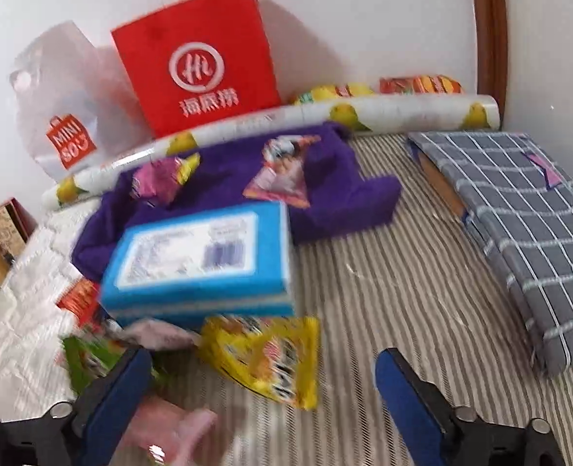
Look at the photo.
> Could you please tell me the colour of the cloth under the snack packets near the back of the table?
Dark purple.
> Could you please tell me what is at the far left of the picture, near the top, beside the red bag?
It is a translucent white plastic bag with a red logo on it.
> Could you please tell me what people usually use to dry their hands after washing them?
A towel.
> I want to know how far the yellow packet seen at x=271, y=362 is from the camera.
The z-distance from the camera to the yellow packet seen at x=271, y=362 is 16.7 cm.
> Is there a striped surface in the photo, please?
Yes, the table is covered with a striped surface.
